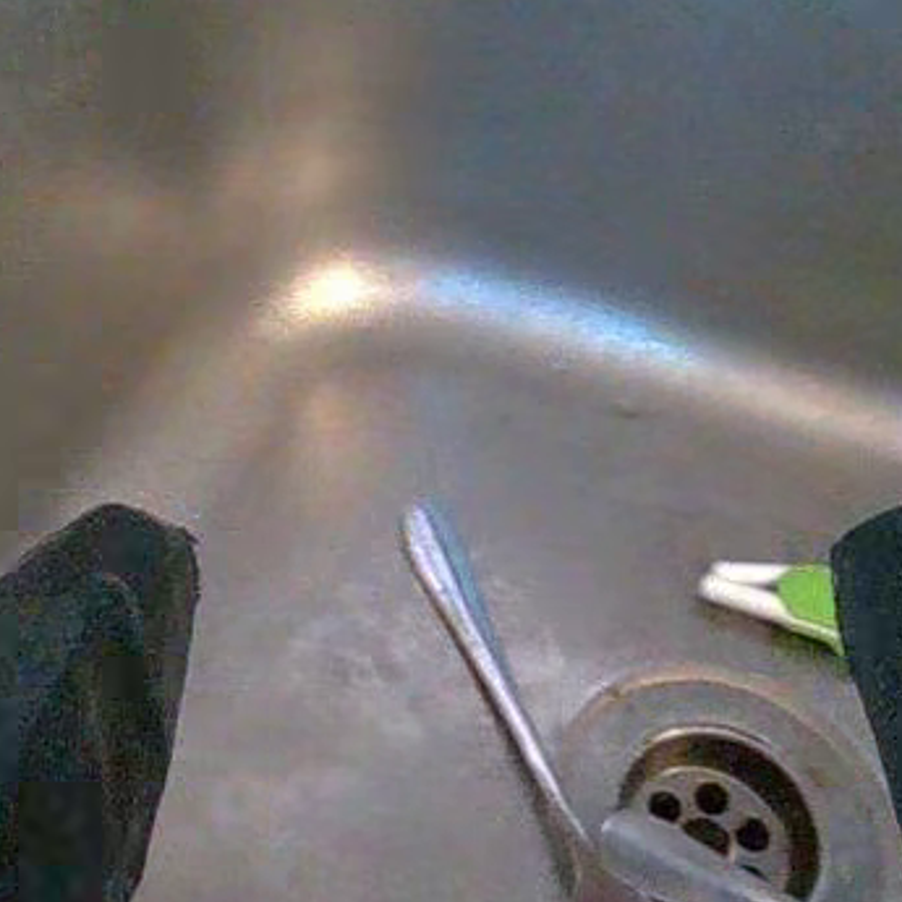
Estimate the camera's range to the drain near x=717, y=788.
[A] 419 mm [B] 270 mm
[B]

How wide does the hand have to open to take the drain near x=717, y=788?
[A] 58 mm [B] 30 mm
[B]

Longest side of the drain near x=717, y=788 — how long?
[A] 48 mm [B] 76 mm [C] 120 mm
[A]

